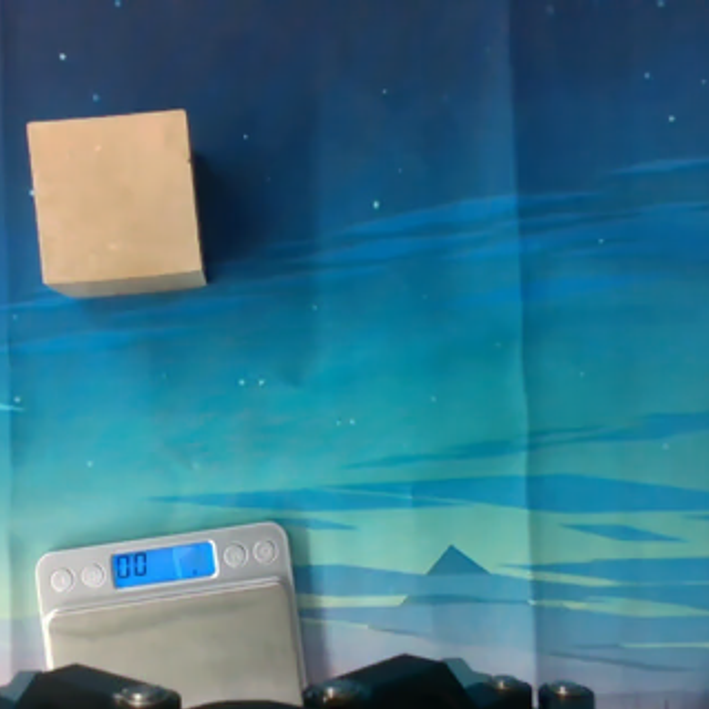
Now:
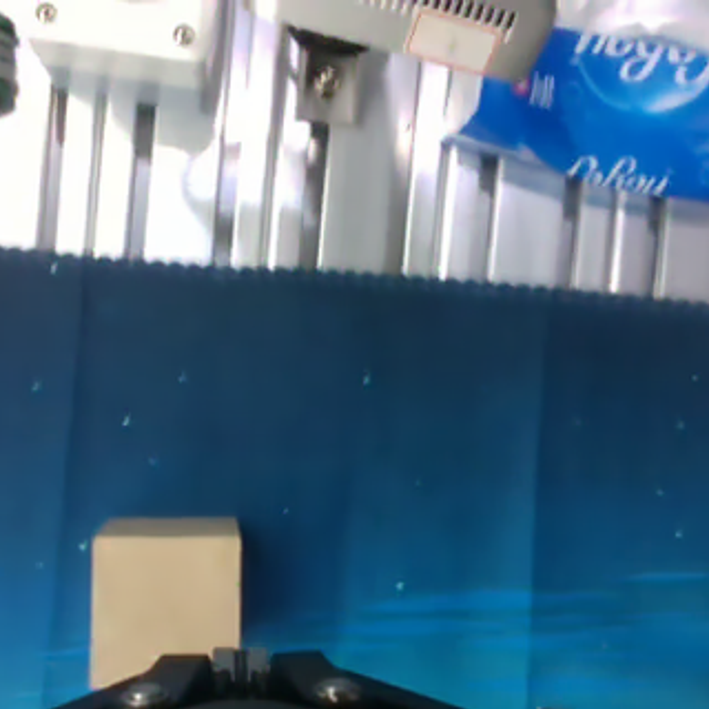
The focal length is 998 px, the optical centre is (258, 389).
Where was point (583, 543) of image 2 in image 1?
[569, 137]
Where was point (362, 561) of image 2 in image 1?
[331, 180]
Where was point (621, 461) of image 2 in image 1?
[601, 45]
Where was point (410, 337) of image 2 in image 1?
out of view
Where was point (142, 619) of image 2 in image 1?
[90, 208]
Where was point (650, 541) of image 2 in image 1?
[641, 128]
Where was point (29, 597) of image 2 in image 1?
out of view
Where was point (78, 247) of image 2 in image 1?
out of view
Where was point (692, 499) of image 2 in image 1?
[683, 78]
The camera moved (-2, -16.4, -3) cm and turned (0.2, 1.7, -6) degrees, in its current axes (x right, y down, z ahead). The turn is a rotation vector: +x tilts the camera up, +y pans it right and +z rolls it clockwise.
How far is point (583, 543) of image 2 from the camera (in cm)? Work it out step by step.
In image 1: (569, 137)
Lens distortion: small
Corrected for the turn = (569, 137) rotated by (-0.2, -1.7, 6) degrees = (561, 175)
Disparity in y = 175 - 543 = -368 px
Pixels from centre = 175 - 389 = -214 px
Depth = (focal length × move down - pixels from centre × move ahead) / disparity = (998 × (-16.4) - (-214) × (-3)) / (-368) = (-16367.2 - 642) / (-368) = -17009.2 / (-368) = 46.2 cm
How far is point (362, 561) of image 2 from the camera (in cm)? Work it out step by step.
In image 1: (331, 180)
Lens distortion: small
Corrected for the turn = (331, 180) rotated by (-0.2, -1.7, 6) degrees = (322, 191)
Disparity in y = 191 - 561 = -370 px
Pixels from centre = 191 - 389 = -198 px
Depth = (focal length × move down - pixels from centre × move ahead) / disparity = (998 × (-16.4) - (-198) × (-3)) / (-370) = (-16367.2 - 594) / (-370) = -16961.2 / (-370) = 45.8 cm
